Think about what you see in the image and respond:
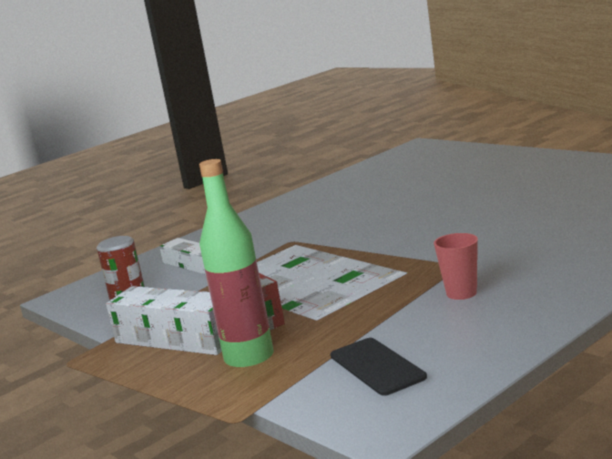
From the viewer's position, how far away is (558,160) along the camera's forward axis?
6.672 ft

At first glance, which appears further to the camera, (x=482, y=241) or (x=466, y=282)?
(x=482, y=241)

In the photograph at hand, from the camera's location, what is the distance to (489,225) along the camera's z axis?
1724 millimetres

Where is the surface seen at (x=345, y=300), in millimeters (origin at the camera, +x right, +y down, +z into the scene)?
(65, 115, 1501)

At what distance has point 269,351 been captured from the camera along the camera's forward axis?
134.6 cm

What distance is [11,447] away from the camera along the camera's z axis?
2538 millimetres

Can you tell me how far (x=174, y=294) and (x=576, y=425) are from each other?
47.78 inches

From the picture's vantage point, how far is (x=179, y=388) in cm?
130.0

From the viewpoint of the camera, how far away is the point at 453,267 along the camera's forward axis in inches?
55.62

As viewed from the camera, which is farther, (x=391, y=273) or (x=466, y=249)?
(x=391, y=273)

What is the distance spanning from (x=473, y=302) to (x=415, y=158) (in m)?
0.863

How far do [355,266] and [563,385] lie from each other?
1.022 metres

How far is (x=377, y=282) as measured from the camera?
1.548 metres

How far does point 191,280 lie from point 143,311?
27.8cm

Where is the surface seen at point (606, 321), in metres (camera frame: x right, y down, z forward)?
(0.424, 0.129, 1.312)

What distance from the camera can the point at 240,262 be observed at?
4.216 ft
